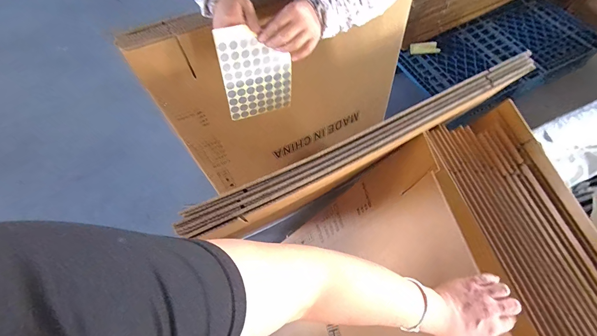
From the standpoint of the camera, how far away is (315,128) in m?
1.077

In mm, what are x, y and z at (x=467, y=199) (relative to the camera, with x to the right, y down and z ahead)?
(329, 61, 591)

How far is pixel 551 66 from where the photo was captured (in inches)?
60.21

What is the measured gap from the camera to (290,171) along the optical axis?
50.1 centimetres

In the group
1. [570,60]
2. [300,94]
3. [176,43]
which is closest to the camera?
[176,43]

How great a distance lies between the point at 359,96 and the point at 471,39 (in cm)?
107.5

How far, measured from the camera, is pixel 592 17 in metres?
1.848

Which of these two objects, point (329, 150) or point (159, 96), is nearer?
point (329, 150)

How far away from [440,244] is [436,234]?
0.069ft

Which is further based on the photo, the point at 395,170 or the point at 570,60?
the point at 570,60

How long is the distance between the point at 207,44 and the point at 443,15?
4.796 ft

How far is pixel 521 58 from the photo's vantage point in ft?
1.895

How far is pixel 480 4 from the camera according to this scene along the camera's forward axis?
66.02 inches

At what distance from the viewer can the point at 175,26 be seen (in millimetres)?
634

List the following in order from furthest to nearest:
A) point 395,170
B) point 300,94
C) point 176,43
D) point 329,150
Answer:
point 300,94
point 395,170
point 176,43
point 329,150

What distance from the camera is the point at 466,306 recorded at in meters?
0.414

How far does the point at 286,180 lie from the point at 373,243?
353 millimetres

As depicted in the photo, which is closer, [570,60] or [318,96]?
[318,96]

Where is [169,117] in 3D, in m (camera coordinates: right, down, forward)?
(-0.327, -0.128, 0.769)

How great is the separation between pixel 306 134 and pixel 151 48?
0.582m

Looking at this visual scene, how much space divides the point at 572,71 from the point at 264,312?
201.6 cm

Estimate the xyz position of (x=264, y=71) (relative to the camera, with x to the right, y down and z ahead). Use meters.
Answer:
(-0.070, -0.202, 0.632)

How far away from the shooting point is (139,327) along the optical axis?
0.483 feet
